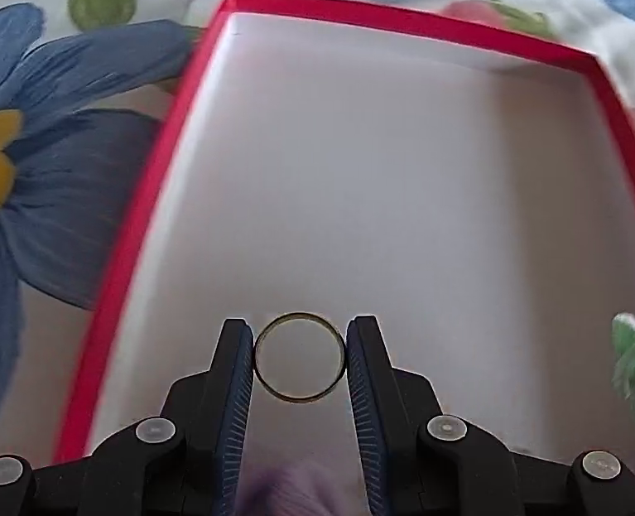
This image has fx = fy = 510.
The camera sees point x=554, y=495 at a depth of 7 centimetres.
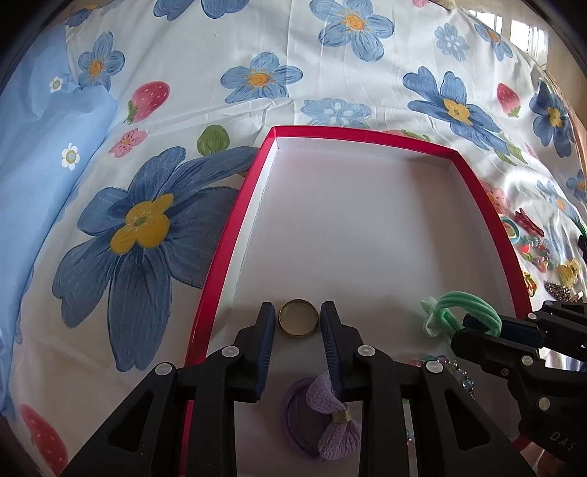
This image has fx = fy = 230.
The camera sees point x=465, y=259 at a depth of 15 centimetres.
